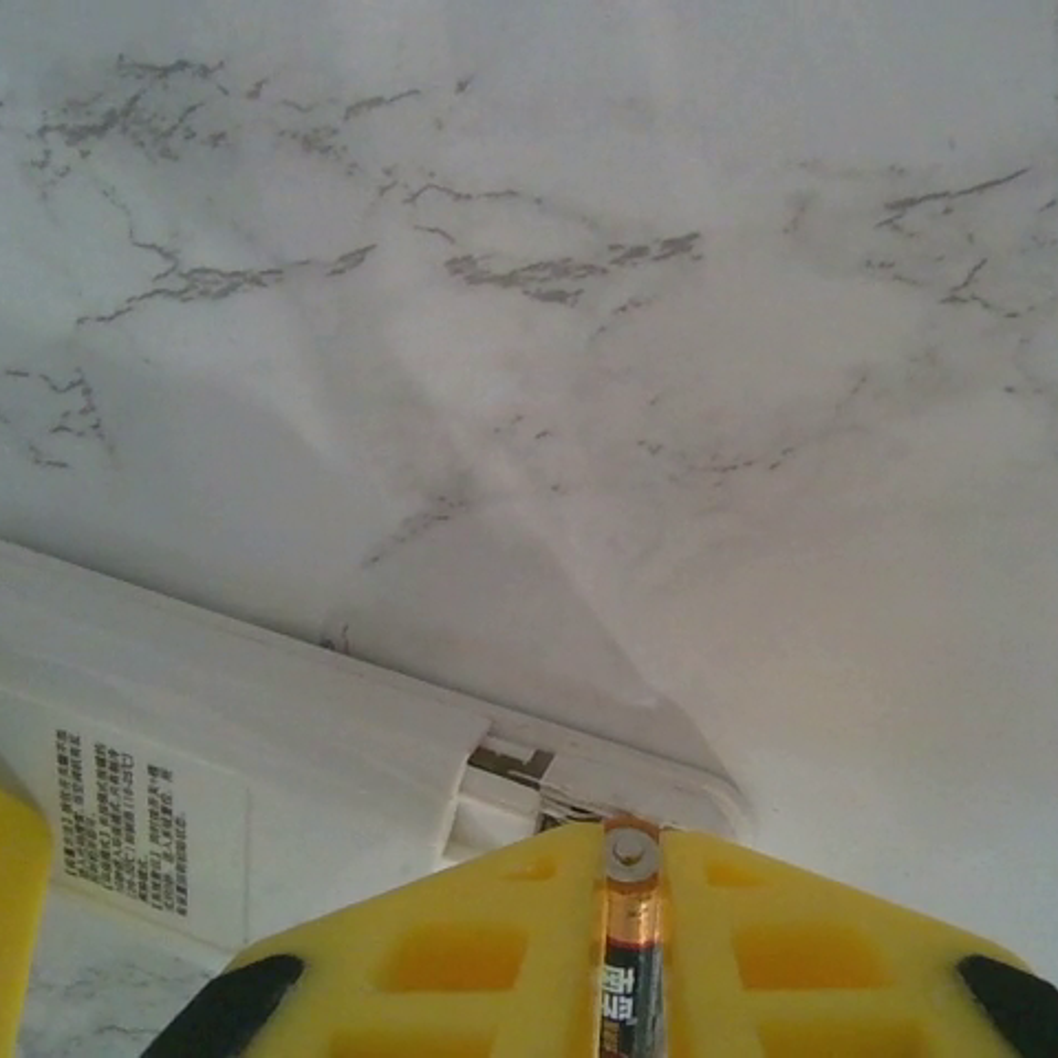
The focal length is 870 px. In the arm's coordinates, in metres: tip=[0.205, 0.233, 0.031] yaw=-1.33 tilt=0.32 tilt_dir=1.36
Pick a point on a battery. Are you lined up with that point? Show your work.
Battery: pixel (631, 992)
Going straight down, the gripper lands at: (675, 780)
Offset right in the image: about -0.002 m
Offset up in the image: about -0.019 m
Image right, in the arm's axes = (cos(yaw), sin(yaw)) = (cos(-1.33), sin(-1.33)) = (0.238, -0.971)
Image up, in the arm's axes = (-sin(yaw), cos(yaw)) = (0.971, 0.238)
Move = offset right * image right + offset up * image up = -0.002 * (0.238, -0.971) + (-0.019) * (0.971, 0.238) = (-0.019, -0.003) m
Goal = tip + move = (0.205, 0.233) + (-0.019, -0.003) = (0.186, 0.230) m
Length of the move = sqrt((-0.019)^2 + (-0.003)^2) = 0.019 m
Lined up (within 0.02 m)? 0.019 < 0.02, so yes
